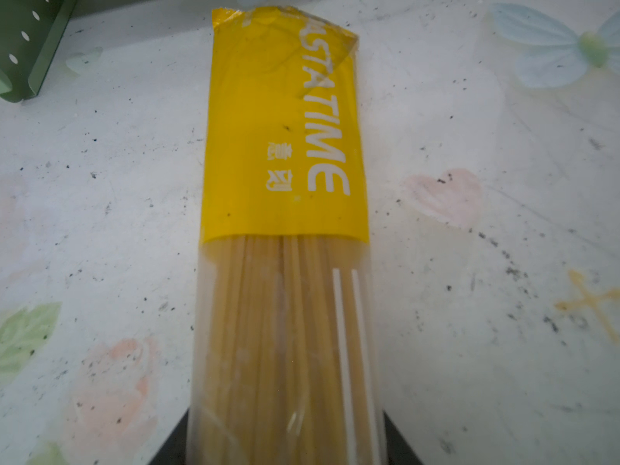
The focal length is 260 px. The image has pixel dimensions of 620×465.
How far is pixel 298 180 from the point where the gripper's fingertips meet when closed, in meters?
0.073

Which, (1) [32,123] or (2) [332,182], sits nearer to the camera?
(2) [332,182]

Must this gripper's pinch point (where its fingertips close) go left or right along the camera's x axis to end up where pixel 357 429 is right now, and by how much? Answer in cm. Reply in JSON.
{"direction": "right", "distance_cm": 2.2}

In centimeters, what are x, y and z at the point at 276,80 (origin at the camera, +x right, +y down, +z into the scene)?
(-1.6, -6.3, 11.8)

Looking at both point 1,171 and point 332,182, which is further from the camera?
point 1,171

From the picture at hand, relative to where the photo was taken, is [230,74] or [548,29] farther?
[548,29]

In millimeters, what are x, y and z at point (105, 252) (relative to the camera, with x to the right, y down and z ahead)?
(-111, 10, 130)

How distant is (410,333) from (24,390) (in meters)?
0.172

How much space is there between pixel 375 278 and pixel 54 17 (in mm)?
353

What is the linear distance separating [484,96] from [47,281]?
262 mm

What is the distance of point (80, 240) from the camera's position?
13.4 cm

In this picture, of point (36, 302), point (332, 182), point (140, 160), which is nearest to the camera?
point (332, 182)

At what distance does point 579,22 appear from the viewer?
191 millimetres

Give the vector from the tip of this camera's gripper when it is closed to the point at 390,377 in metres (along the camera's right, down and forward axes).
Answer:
(0.041, -0.002, 0.012)

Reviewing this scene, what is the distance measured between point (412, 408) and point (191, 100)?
0.682 ft

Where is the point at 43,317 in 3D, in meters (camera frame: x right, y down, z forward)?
(-0.134, 0.039, 0.115)

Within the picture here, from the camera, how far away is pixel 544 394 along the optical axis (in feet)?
0.329

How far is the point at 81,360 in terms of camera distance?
0.106 meters

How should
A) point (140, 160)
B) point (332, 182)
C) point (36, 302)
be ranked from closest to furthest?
point (332, 182), point (36, 302), point (140, 160)

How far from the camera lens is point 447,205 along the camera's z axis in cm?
13.6

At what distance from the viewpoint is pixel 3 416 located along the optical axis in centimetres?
9.7

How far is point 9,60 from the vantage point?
0.180 meters

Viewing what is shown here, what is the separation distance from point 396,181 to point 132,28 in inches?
10.22

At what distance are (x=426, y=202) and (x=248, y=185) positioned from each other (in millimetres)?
91

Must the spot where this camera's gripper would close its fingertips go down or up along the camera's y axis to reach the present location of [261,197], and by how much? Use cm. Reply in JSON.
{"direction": "up", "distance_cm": 6.6}

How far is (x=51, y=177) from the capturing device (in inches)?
6.09

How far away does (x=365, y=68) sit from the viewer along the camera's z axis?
18.4 cm
